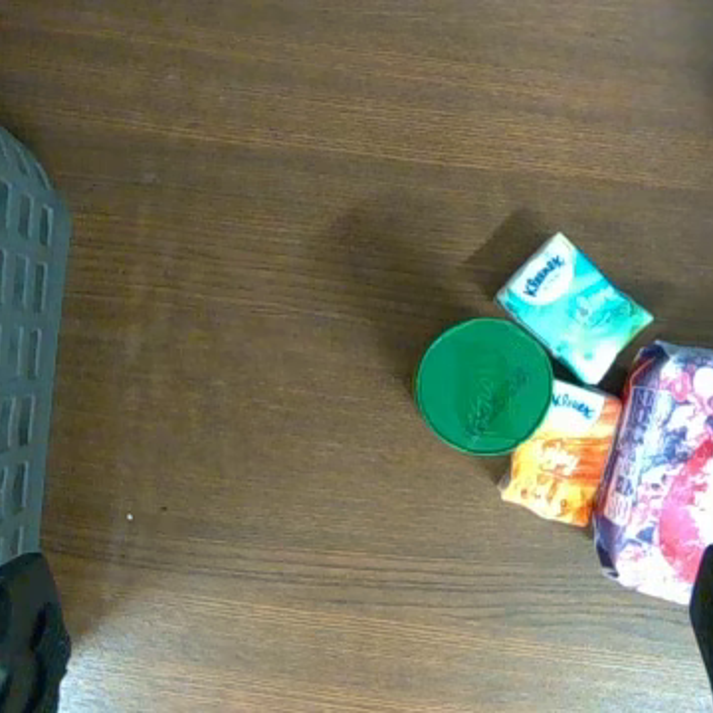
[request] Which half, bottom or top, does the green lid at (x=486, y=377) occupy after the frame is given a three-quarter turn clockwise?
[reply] top
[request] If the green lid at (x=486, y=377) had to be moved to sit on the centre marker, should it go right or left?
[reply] left
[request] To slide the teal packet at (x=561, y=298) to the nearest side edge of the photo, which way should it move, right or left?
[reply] right
